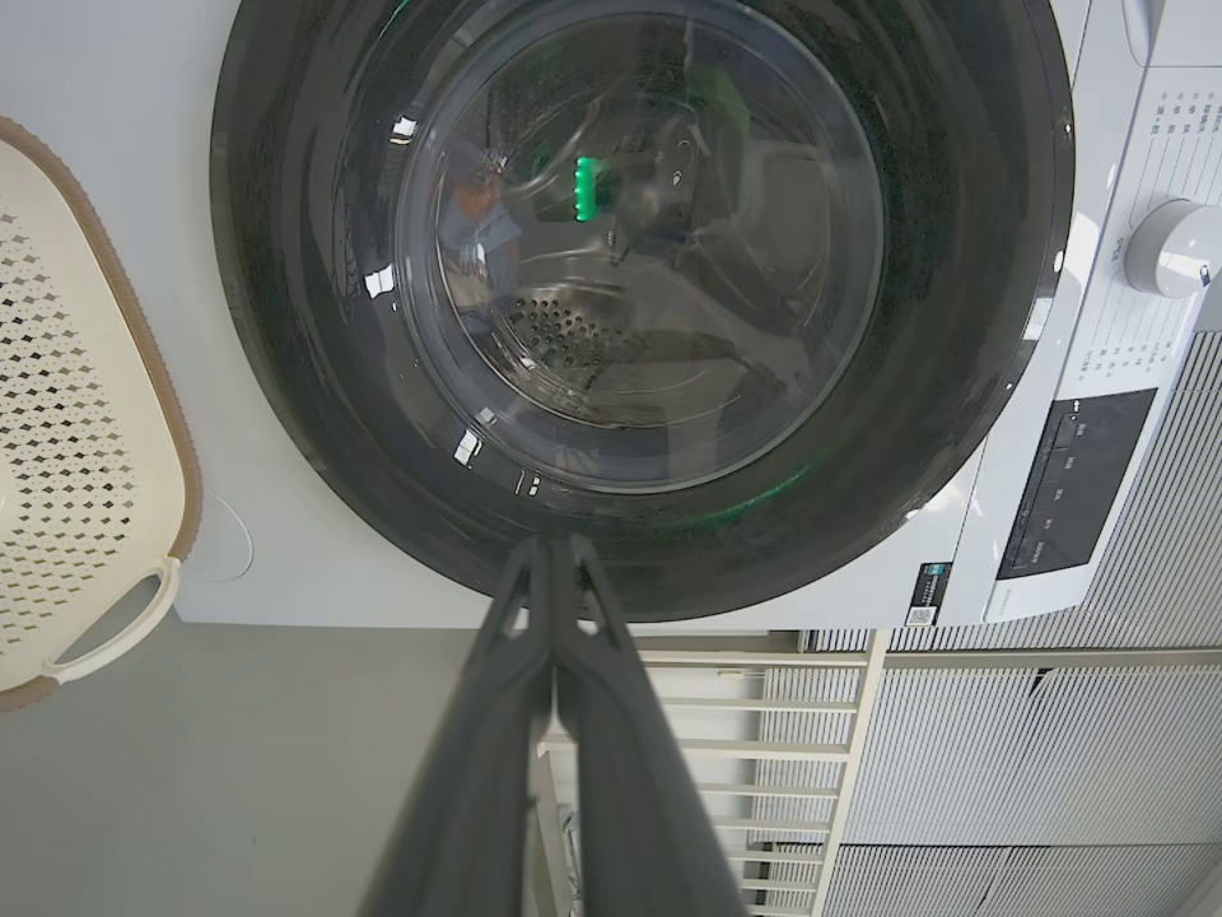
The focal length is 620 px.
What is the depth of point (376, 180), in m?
0.359
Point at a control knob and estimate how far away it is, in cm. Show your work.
Location: (1176, 245)
Edges: (1165, 297), (1190, 200)
Span in pixels = sqrt((1190 - 1165)**2 + (297 - 200)**2) = 100 px
Real span ~ 5.3 cm
Distance = focal length * real span / span in pixels = 620 * 5.3 / 100 = 32.9 cm
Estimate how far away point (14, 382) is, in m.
0.410
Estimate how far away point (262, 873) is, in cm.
72.5
